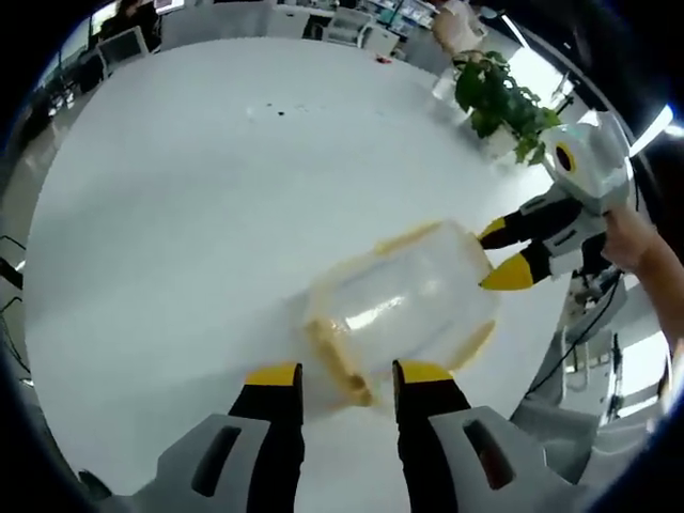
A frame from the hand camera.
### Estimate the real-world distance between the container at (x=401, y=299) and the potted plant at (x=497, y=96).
57.7 cm

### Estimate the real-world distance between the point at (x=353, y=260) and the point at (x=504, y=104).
56.5 cm

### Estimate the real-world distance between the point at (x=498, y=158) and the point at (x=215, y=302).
71.5 cm

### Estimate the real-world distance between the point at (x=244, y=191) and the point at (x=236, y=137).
10.2 cm

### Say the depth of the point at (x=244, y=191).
22.4 cm

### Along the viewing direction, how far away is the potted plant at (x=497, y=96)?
36.8 cm

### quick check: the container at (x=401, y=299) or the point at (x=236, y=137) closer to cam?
The container at (x=401, y=299)

